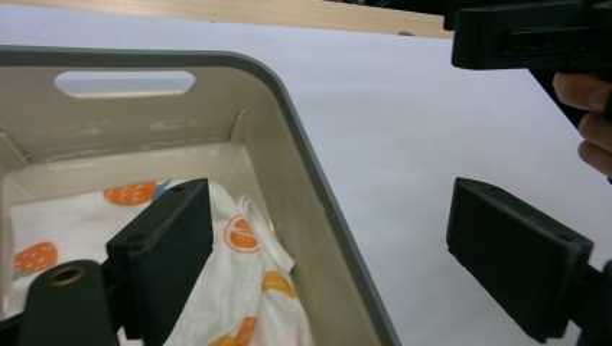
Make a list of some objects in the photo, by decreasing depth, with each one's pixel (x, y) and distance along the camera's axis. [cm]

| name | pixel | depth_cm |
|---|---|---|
| beige plastic bin | [238, 127] | 27.4 |
| white orange-print cloth | [244, 293] | 20.2 |

